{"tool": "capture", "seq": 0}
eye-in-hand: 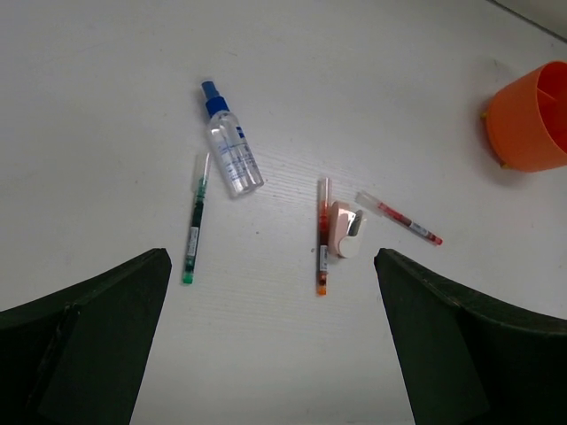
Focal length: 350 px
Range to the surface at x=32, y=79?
0.329 m.

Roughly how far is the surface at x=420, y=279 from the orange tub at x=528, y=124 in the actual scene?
0.489 m.

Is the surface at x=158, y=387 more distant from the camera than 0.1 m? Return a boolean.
True

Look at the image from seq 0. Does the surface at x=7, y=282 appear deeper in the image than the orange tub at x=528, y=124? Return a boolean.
False

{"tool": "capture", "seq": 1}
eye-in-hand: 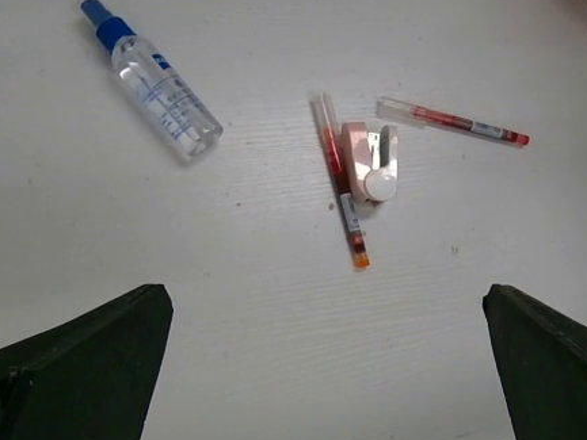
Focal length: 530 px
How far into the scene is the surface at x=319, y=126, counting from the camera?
0.418 m.

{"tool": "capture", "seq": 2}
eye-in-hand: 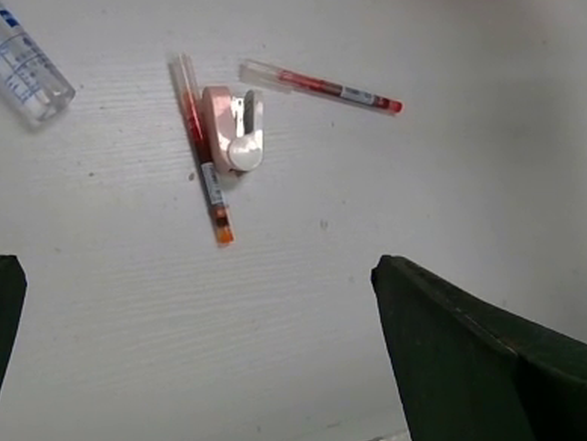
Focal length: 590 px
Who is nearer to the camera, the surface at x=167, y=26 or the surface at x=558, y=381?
The surface at x=558, y=381.

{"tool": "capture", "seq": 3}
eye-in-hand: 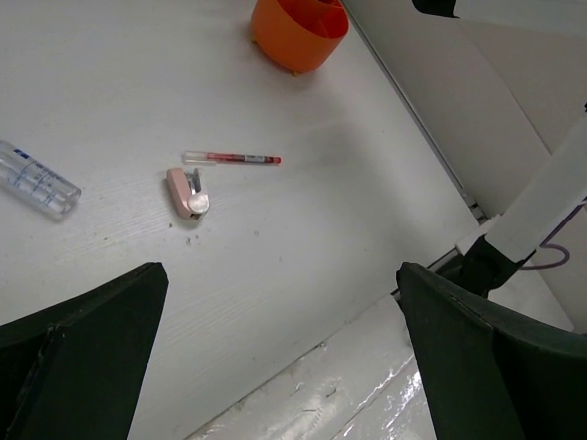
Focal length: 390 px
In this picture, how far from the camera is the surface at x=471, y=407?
0.089 m.

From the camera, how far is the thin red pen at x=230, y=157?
0.525 m.

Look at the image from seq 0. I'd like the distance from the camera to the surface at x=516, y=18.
0.616 m.

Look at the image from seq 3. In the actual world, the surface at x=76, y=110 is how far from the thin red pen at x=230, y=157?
0.186 m.

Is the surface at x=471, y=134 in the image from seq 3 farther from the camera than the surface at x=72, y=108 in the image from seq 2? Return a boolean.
True

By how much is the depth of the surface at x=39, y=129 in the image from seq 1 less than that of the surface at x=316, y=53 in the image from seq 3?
0.246 m.

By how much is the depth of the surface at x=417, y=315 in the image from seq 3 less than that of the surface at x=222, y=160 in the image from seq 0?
0.242 m.

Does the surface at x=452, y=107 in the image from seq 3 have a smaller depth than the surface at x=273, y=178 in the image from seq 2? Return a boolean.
False

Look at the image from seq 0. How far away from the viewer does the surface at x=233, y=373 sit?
0.357 m.

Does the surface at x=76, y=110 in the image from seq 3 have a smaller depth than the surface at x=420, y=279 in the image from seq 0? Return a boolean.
False

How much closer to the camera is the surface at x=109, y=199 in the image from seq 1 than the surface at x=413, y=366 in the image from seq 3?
0.157 m.

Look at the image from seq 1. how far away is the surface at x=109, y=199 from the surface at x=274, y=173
0.116 m.

